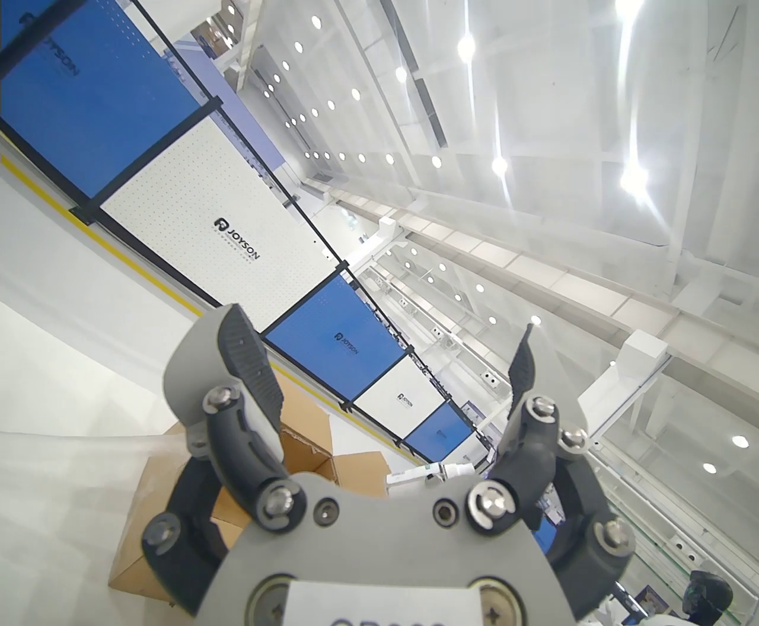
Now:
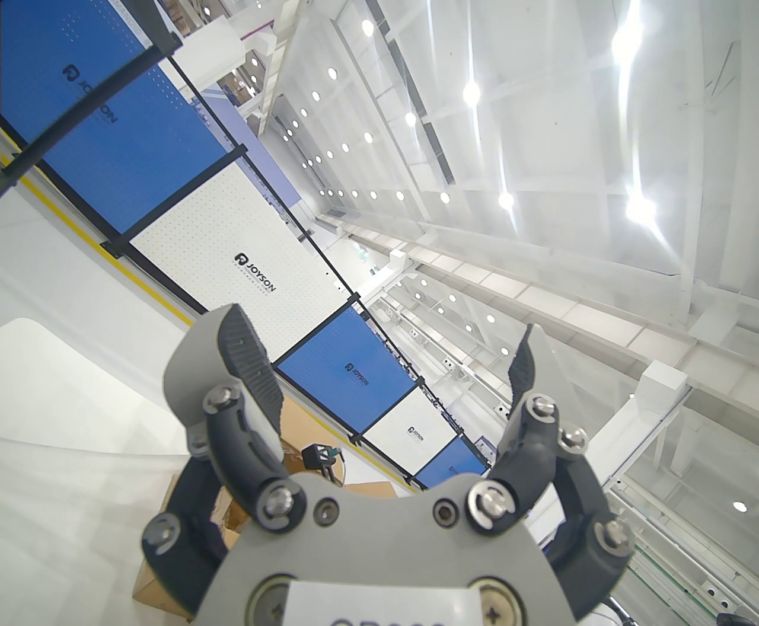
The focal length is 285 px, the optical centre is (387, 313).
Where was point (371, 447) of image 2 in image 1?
[362, 414]
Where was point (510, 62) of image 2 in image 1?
[508, 15]
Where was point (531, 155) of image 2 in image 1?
[527, 117]
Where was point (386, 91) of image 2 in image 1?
[375, 43]
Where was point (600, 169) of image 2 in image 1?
[597, 135]
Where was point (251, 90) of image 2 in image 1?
[228, 41]
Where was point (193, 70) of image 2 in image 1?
[165, 20]
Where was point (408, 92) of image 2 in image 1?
[398, 44]
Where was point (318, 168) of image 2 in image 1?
[302, 128]
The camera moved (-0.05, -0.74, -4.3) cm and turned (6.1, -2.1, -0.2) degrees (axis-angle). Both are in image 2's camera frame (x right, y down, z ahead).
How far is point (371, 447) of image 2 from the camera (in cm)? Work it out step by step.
Match in image 1: (362, 414)
Lens distortion: small
Without the rotation = (362, 414) rotated by (-6.1, 2.1, 0.2) degrees = (371, 449)
Parallax in y = 449 − 447 = 2 px, too small to triangulate
Depth ≈ 365.0 cm
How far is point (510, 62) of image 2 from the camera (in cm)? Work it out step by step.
Match in image 1: (508, 15)
Lens distortion: too large to triangulate
Depth ≈ 703.7 cm
